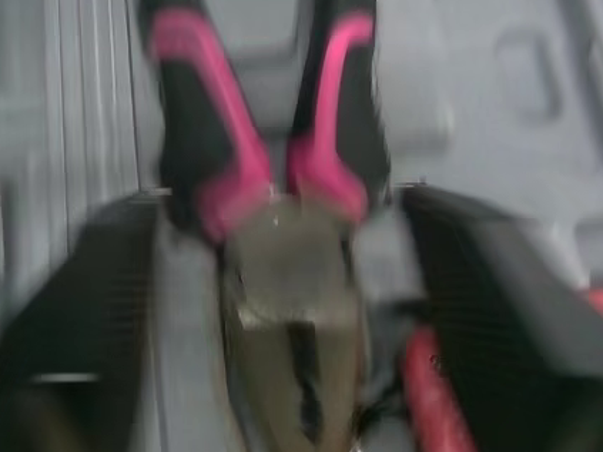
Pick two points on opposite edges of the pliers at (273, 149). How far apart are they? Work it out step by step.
Actual span ≈ 4.9 cm
Endpoints: (161, 157), (384, 142)
Span in the image = √((384 - 161)² + (157 - 142)²) = 224 px
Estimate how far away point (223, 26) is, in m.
0.15
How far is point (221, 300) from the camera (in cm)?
11.4
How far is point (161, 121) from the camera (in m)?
0.14
